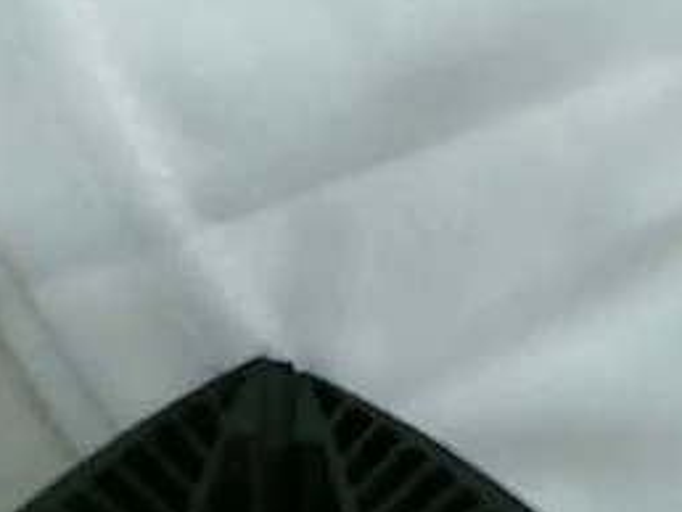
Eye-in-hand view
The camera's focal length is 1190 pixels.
1. Quick one: depth of the spot at [165, 109]?
approximately 0.136 metres
2. Tell me how far into the scene the spot at [80, 48] sits, measured from the camera.
approximately 0.134 metres
3. How far off is the spot at [337, 207] from whoever took this picture?
approximately 0.143 metres
4. distance camera the spot at [289, 333]
approximately 0.146 metres
